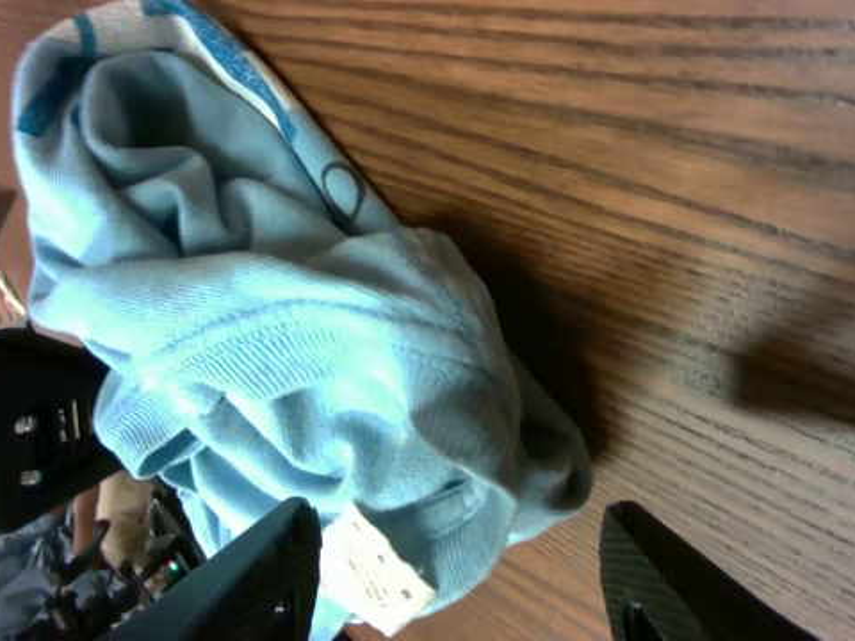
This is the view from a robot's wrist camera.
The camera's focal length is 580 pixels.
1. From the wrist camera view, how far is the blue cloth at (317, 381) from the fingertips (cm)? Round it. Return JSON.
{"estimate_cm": 4}
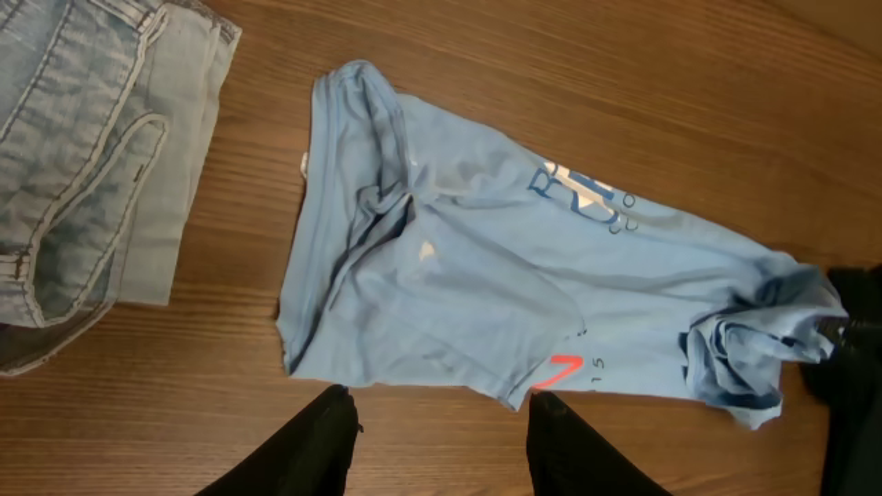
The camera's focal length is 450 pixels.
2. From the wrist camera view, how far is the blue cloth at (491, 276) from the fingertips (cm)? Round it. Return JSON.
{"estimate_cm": 30}
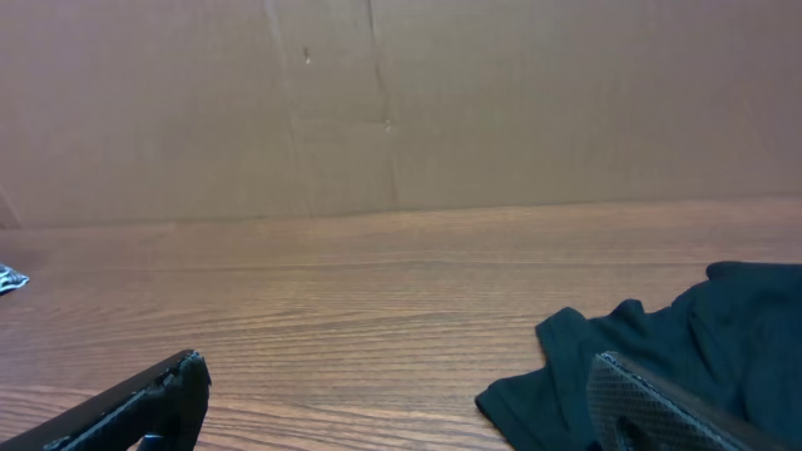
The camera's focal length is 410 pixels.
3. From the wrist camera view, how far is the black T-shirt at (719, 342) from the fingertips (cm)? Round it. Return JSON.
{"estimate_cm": 33}
